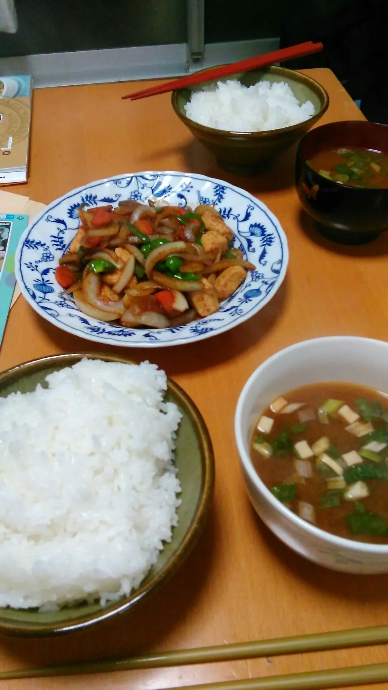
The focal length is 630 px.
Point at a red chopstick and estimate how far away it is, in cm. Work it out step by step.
Position in the image: (230, 70)
Edges: (121, 98), (321, 43)
Span in pixels = sqrt((321 - 121)**2 + (98 - 43)**2) = 207 px
Actual span ~ 21.8 cm
Distance from the camera = focal length * actual span / span in pixels = 630 * 21.8 / 207 = 66.3 cm
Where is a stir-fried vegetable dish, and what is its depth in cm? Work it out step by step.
Position in the image: (150, 263)
Edges: (58, 266), (251, 263)
Span in pixels = sqrt((251 - 58)**2 + (266 - 263)**2) = 193 px
Actual span ~ 15.9 cm
Distance from the camera = focal length * actual span / span in pixels = 630 * 15.9 / 193 = 51.9 cm
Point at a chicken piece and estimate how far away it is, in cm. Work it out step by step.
Position in the image: (204, 299)
Edges: (204, 278), (205, 315)
Span in pixels = sqrt((205 - 204)**2 + (315 - 278)**2) = 37 px
Actual span ~ 2.9 cm
Distance from the camera = focal length * actual span / span in pixels = 630 * 2.9 / 37 = 49.4 cm
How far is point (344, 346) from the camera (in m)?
0.397
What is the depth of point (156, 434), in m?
0.381
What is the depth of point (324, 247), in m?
0.582
